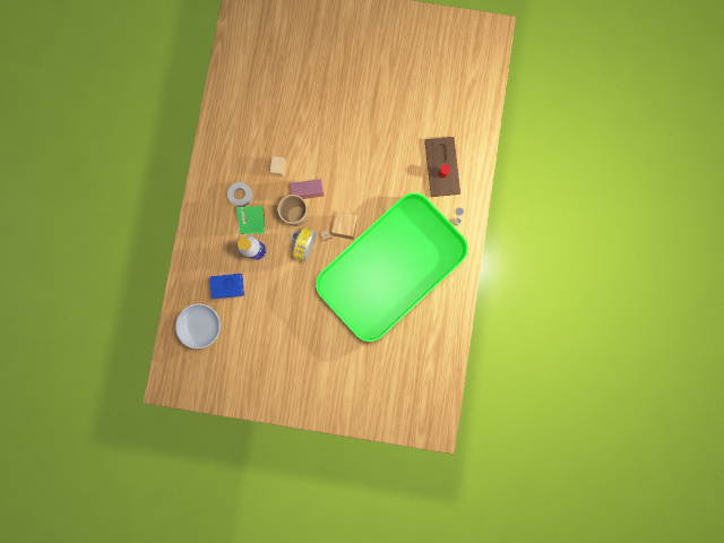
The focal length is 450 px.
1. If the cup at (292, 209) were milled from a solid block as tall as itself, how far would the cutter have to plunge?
8.1 cm
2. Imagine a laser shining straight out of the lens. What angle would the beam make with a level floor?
85 degrees
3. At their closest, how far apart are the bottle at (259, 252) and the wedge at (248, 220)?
2.4 cm
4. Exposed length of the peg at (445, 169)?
4.0 cm
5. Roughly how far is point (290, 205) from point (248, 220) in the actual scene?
11.8 cm
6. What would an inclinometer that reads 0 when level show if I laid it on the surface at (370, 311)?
0 degrees
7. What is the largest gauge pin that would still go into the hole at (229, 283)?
2.9 cm
